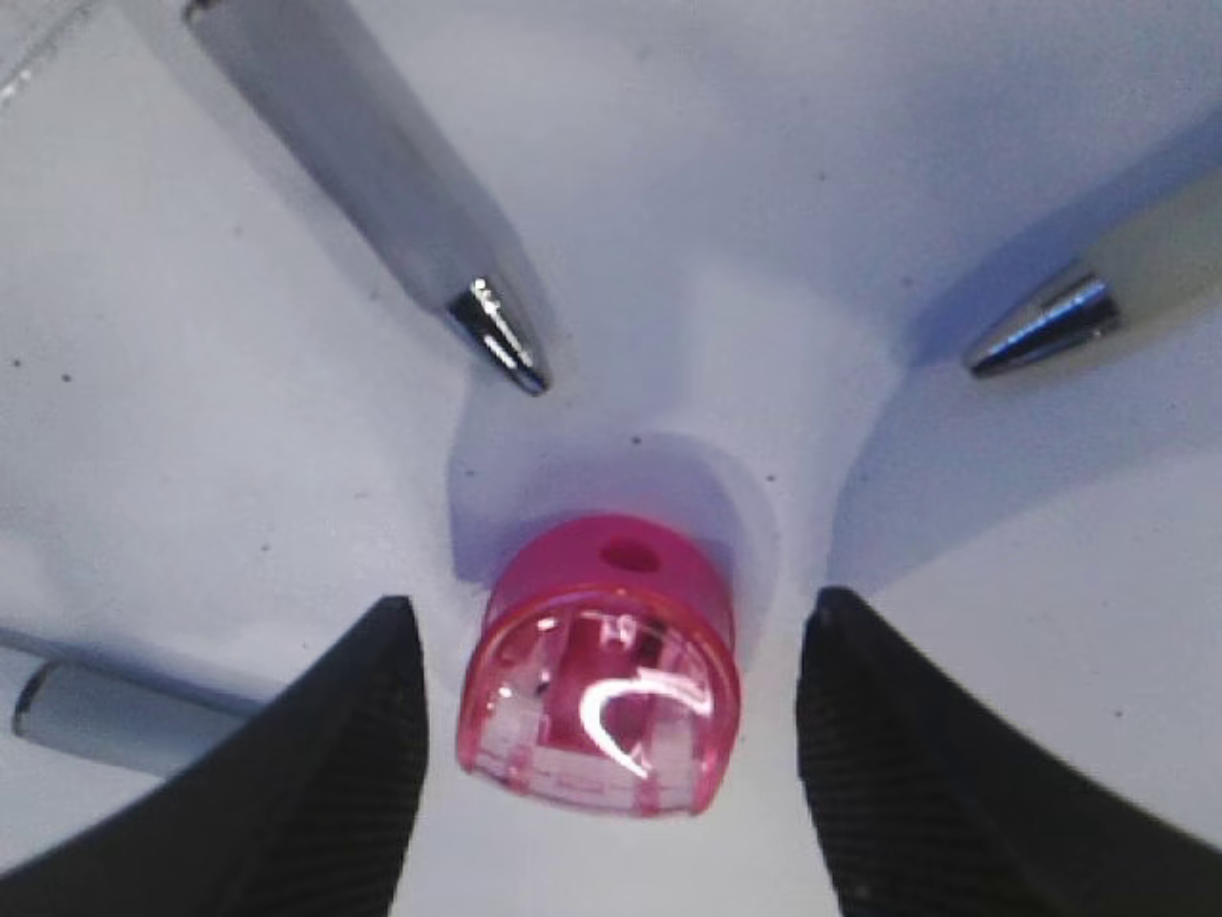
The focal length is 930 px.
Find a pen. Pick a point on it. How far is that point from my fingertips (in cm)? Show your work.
Where the fingertips would meet: pixel (605, 618), depth ≈ 12.1 cm
Pen: pixel (287, 62), depth ≈ 9.9 cm
Forward = object depth − fingertip depth = 9.9 − 12.1 = -2.2 cm
Right of the fingertips ≈ -3.3 cm
Down from the fingertips ≈ -6.3 cm
Distance = √(forward² + right² + down²) = √((-2.2)² + (-3.3)² + (-6.3)²) = 7.4 cm
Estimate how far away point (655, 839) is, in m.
0.15
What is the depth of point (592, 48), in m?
0.10
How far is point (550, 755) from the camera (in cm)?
12.6
